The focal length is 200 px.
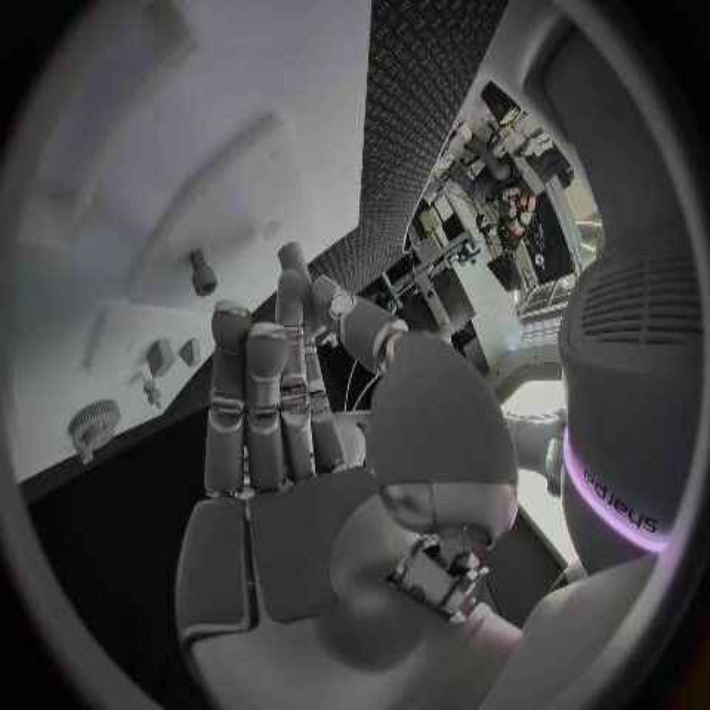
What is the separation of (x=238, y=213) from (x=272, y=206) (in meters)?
0.03

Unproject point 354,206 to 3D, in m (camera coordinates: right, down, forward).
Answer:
(0.004, -0.124, 0.185)

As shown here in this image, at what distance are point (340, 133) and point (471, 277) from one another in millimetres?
3607

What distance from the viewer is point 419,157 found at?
17.0cm

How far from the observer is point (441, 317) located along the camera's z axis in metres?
1.15

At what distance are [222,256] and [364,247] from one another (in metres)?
0.25

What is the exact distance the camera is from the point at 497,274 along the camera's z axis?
7.615 ft

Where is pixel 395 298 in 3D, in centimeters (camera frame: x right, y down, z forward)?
(27.7, -27.7, 117.0)

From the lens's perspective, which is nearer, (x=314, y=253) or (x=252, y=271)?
(x=252, y=271)

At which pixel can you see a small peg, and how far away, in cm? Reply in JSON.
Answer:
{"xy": [203, 269], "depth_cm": 9.0}

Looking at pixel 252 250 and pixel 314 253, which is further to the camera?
pixel 314 253

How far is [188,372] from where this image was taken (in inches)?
8.64

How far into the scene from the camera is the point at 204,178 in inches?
2.51

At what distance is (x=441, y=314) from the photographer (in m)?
1.15

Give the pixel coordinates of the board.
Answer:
[178,164]

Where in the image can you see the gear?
[92,426]

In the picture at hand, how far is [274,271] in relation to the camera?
0.19 metres

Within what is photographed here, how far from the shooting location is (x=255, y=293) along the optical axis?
0.20 m

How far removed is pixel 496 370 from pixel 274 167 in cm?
426.6

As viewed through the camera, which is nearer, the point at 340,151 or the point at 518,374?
the point at 340,151
